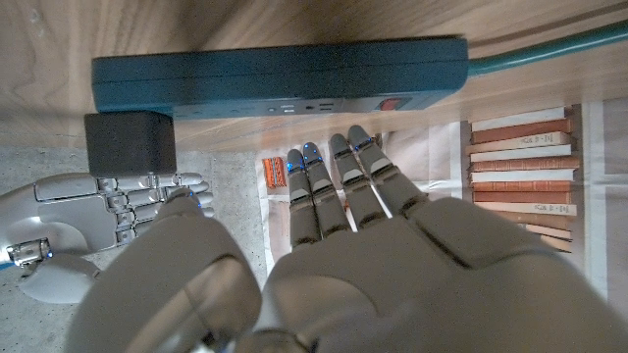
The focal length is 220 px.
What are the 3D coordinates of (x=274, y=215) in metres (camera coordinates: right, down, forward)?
(-0.144, 0.124, 0.895)

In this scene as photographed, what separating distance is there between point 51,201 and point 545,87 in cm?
56.5

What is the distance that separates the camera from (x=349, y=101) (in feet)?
0.510

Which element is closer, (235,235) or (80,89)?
(80,89)

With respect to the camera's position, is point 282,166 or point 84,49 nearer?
point 84,49

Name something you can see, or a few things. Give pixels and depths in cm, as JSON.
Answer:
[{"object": "strip", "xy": [280, 75], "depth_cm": 15.0}, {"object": "adapter", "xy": [130, 144], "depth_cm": 16.3}]

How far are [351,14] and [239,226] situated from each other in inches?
34.80

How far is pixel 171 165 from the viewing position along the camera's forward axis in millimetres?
182

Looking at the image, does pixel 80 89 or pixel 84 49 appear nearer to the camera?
pixel 84 49

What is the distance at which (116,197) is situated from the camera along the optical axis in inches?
10.36

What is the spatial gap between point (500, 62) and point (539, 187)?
344mm

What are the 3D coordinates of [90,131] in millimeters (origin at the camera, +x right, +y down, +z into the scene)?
(-163, -35, 163)

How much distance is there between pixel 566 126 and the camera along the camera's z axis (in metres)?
0.340

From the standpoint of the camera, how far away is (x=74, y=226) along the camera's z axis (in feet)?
0.792

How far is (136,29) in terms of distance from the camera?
4.94 inches

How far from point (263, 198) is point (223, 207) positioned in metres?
0.164

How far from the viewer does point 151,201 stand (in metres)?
0.278

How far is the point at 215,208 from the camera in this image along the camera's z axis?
2.767 feet
